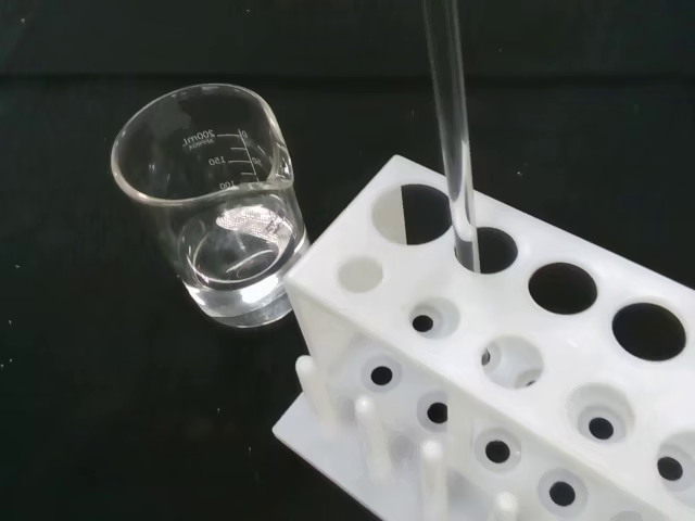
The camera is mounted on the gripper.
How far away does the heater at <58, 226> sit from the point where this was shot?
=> not in the image
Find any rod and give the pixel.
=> <452, 131>
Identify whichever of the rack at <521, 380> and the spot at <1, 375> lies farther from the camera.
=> the spot at <1, 375>
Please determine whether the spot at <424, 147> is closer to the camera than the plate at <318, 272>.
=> not in this picture
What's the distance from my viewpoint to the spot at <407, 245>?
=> 23.4 cm
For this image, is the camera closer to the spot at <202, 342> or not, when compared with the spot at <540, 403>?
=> no
